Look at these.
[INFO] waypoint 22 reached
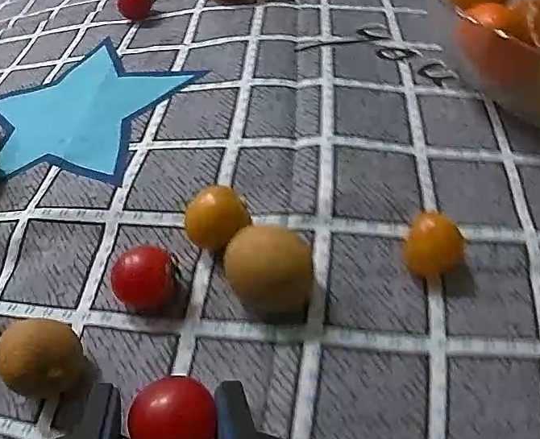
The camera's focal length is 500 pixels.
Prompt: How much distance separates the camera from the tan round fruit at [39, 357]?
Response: 12.7 centimetres

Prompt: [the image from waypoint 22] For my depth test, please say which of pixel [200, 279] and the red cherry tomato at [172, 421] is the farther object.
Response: pixel [200, 279]

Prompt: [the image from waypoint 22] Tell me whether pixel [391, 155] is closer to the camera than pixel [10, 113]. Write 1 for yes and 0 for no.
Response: 1

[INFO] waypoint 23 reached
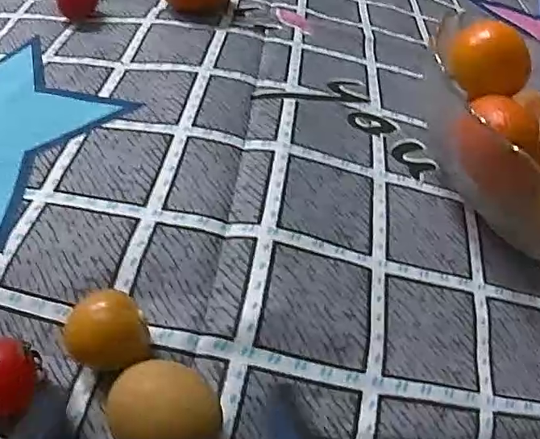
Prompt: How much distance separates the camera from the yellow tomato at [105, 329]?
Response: 11.3 centimetres

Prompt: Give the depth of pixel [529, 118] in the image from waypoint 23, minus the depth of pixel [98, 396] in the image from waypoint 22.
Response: 5.9 centimetres

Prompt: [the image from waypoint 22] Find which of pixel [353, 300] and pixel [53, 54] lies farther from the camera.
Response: pixel [53, 54]

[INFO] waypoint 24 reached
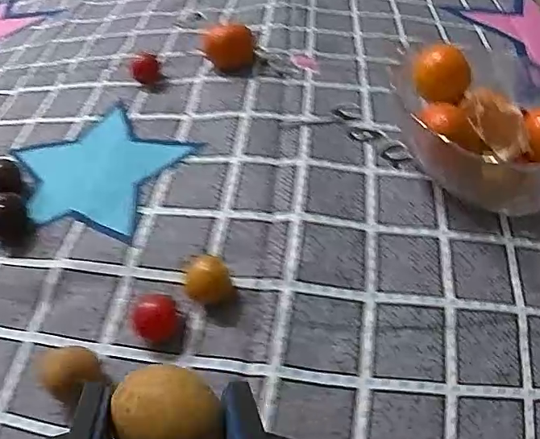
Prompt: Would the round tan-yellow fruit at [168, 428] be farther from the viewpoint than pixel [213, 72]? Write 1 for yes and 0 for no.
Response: 0

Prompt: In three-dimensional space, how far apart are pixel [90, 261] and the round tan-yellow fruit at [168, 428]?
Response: 16.0 centimetres

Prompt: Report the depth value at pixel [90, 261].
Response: 24.1 centimetres

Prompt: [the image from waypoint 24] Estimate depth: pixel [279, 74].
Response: 35.0 centimetres

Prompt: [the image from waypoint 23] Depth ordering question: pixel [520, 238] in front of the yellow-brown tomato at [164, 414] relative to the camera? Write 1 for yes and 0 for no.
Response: 0

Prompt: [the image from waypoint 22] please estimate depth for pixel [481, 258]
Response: 16.2 centimetres

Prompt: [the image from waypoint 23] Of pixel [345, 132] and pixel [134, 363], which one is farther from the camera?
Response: pixel [345, 132]

